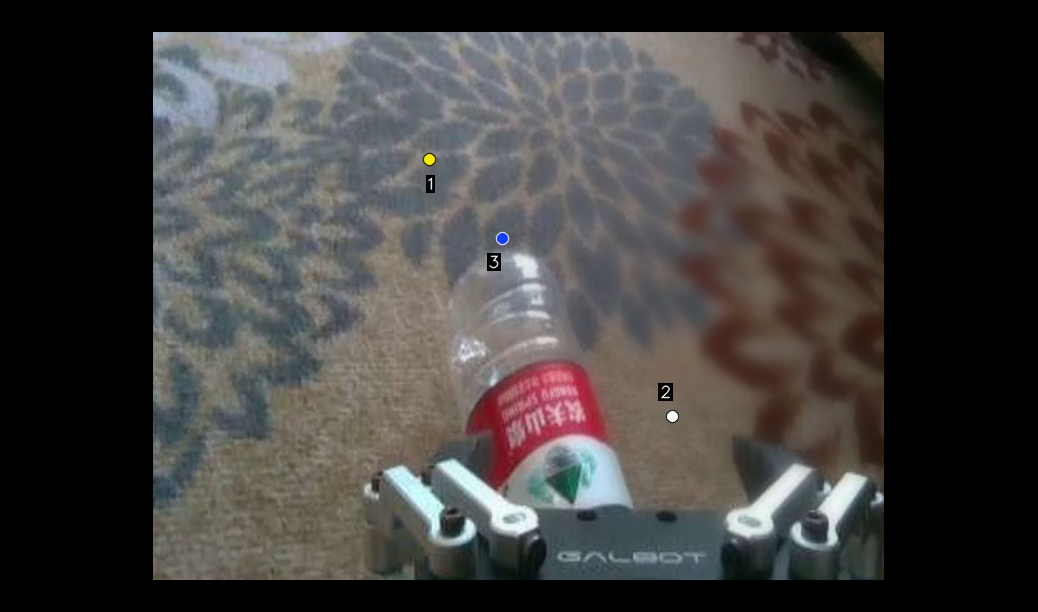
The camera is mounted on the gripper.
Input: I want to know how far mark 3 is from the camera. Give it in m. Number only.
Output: 0.359
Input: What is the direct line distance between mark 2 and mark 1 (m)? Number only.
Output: 0.214
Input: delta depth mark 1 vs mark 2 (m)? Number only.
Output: 0.084
